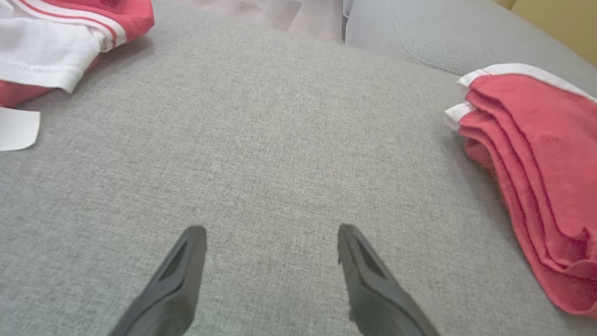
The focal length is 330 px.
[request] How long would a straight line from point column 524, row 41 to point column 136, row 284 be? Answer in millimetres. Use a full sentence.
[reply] Point column 524, row 41 and point column 136, row 284 are 899 millimetres apart.
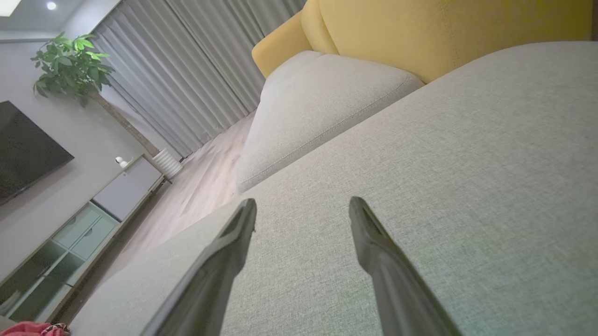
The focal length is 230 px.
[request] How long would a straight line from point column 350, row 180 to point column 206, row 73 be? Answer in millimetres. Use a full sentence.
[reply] Point column 350, row 180 and point column 206, row 73 are 3722 millimetres apart.
